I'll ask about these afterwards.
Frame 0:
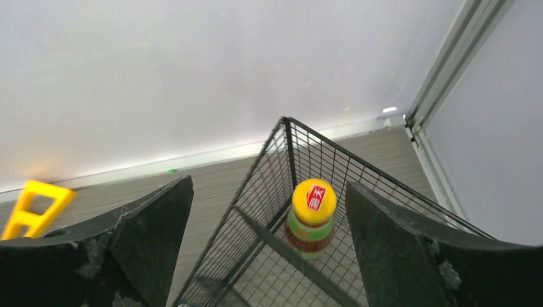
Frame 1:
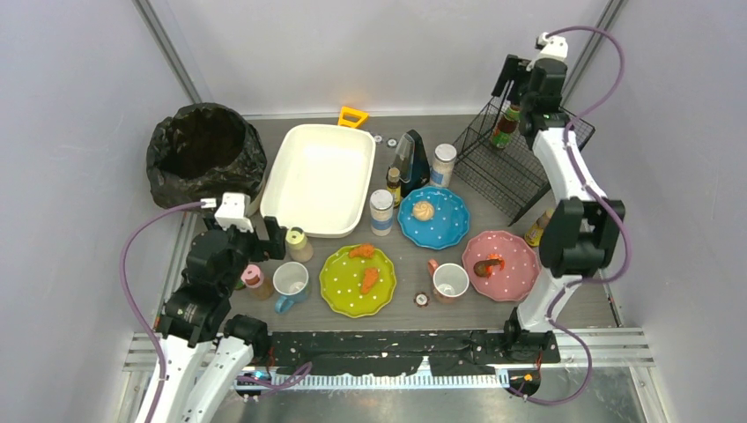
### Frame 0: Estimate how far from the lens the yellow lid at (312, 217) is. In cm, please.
20.7

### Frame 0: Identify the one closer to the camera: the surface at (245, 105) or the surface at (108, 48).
surface at (108, 48)

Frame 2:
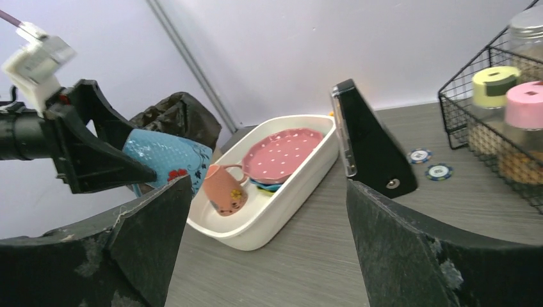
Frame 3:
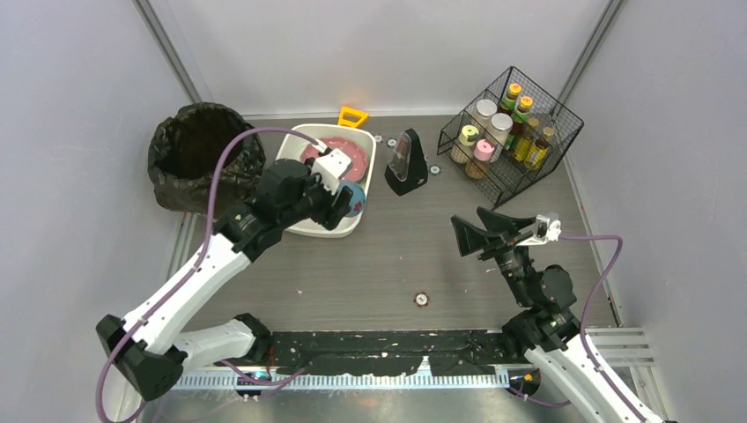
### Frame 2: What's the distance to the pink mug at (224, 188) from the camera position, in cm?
60.5

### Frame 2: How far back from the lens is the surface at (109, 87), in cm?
79.3

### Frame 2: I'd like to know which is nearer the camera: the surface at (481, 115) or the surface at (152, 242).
surface at (152, 242)

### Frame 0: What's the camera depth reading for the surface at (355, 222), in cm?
13.1

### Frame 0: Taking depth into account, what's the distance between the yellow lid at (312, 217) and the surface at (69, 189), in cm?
48.3

